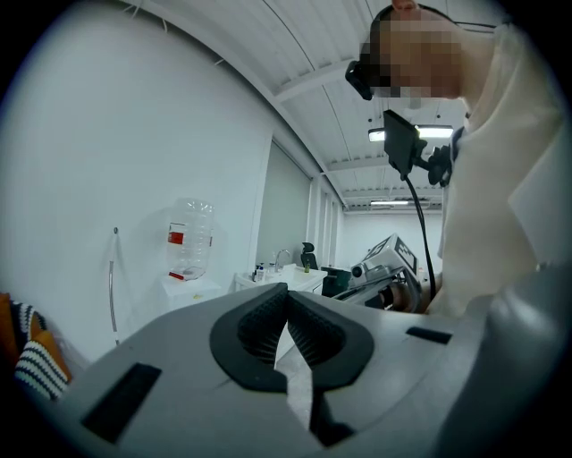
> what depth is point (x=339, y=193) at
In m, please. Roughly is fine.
4.1 m
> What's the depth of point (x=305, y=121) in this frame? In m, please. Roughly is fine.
1.7 m
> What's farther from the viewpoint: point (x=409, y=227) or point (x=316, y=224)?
point (x=409, y=227)
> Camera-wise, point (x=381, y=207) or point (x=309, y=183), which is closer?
point (x=309, y=183)
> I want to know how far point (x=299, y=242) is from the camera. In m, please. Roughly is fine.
2.5 m
